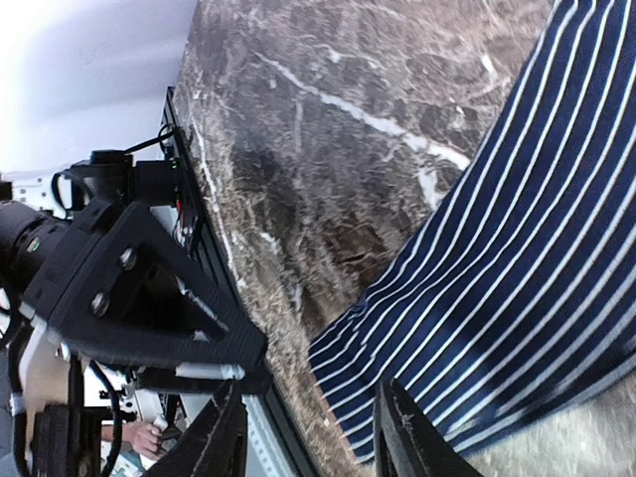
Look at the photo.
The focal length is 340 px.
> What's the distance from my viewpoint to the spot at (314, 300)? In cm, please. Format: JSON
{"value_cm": 21.1}
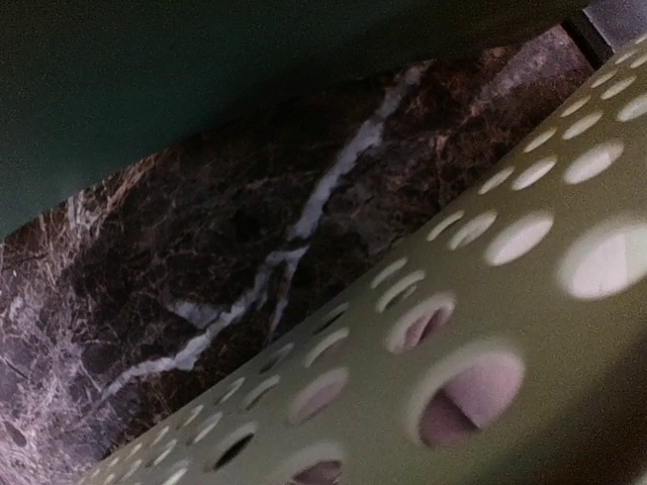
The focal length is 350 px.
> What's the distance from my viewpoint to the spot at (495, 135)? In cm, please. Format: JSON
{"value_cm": 8.5}
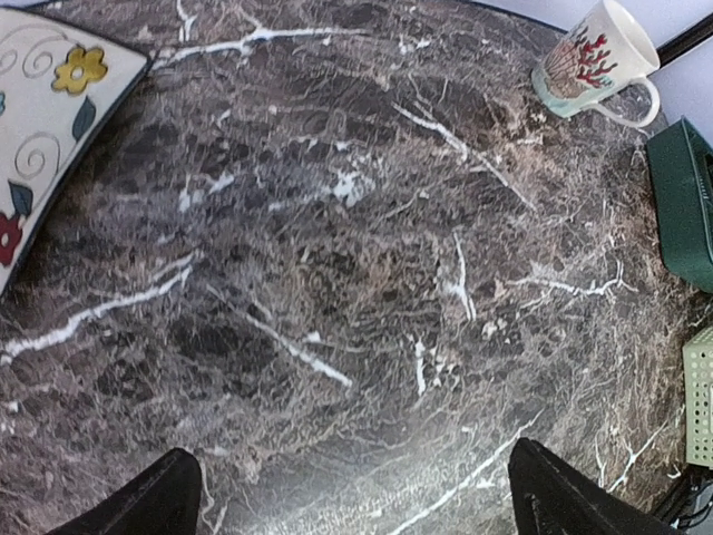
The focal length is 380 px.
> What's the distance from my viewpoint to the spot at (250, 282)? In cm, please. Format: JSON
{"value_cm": 24.6}
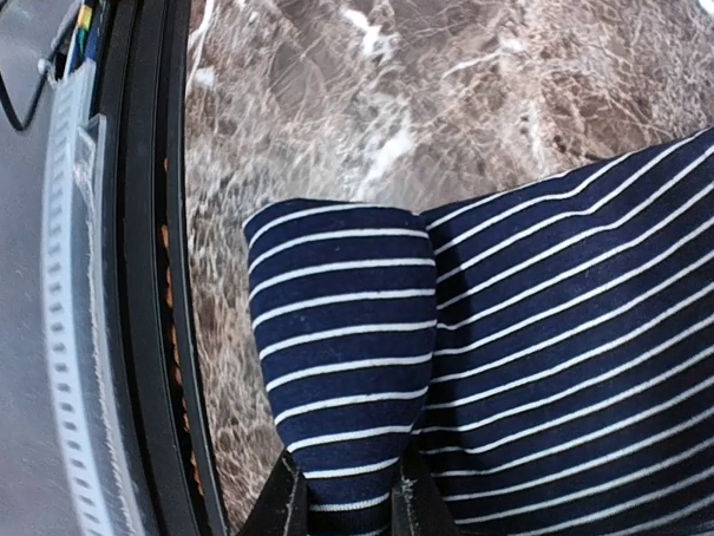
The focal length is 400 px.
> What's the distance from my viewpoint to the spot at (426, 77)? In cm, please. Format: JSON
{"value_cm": 11.3}
